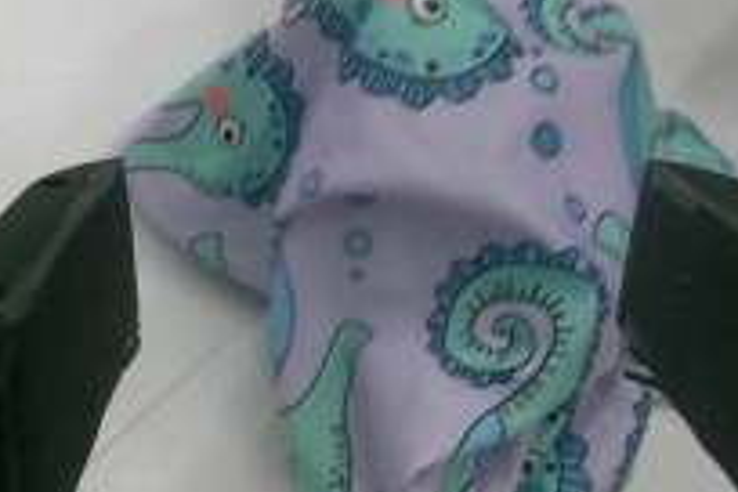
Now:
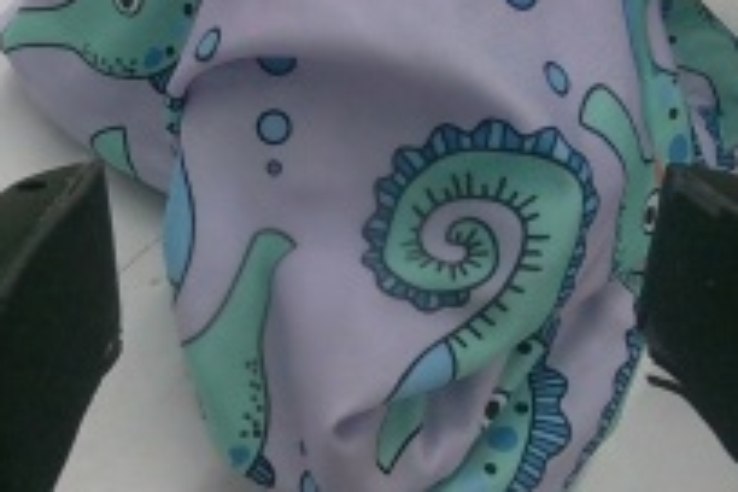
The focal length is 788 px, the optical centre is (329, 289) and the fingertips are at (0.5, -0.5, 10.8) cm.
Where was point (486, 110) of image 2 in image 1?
[523, 235]
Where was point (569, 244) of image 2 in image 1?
[589, 335]
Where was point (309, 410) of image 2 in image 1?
[390, 464]
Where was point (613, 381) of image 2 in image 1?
[625, 445]
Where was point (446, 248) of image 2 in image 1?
[494, 338]
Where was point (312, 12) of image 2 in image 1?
[391, 162]
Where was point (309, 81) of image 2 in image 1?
[385, 211]
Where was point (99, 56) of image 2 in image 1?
[203, 177]
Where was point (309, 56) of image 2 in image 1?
[387, 193]
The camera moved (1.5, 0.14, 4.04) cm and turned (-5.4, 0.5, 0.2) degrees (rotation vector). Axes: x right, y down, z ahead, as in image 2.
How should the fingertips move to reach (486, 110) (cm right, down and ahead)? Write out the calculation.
In image 1: (523, 235)
Lens distortion: small
Without the rotation = (523, 235) rotated by (5.4, -0.5, -0.2) degrees = (517, 159)
Parallax in y = 159 − 110 = 49 px
Pixels from centre = 159 − 289 = -130 px
Depth = (focal length × move down − pixels from centre × move ahead) ÷ parallax = (788 × 0.14 − (-130) × 4.04) ÷ 49 = (110.32 − (-525.2)) ÷ 49 = 635.52 ÷ 49 = 13.0 cm
Right of the camera = (x − centre x) × depth ÷ focal length = (486 − 329) × 13.0 ÷ 788 = 2.6 cm
Down from the camera = (y − centre y) × depth ÷ focal length = (110 − 289) × 13.0 ÷ 788 = -3.0 cm
Offset = (right, down, depth) − fingertips = (2.6, -3.0, 13.0) − (0.5, -0.5, 10.8) = (2.1, -2.5, 2.2) cm
Between the fingers? no
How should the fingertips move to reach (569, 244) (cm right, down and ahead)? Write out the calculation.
In image 1: (589, 335)
Lens distortion: small
Without the rotation = (589, 335) rotated by (5.4, -0.5, -0.2) degrees = (581, 260)
Parallax in y = 260 − 244 = 16 px
Pixels from centre = 260 − 289 = -29 px
Depth = (focal length × move down − pixels from centre × move ahead) ÷ parallax = (788 × 0.14 − (-29) × 4.04) ÷ 16 = (110.32 − (-117.16)) ÷ 16 = 227.48 ÷ 16 = 14.2 cm
Right of the camera = (x − centre x) × depth ÷ focal length = (569 − 329) × 14.2 ÷ 788 = 4.3 cm
Down from the camera = (y − centre y) × depth ÷ focal length = (244 − 289) × 14.2 ÷ 788 = -0.8 cm
Offset = (right, down, depth) − fingertips = (4.3, -0.8, 14.2) − (0.5, -0.5, 10.8) = (3.8, -0.3, 3.4) cm
Between the fingers? no
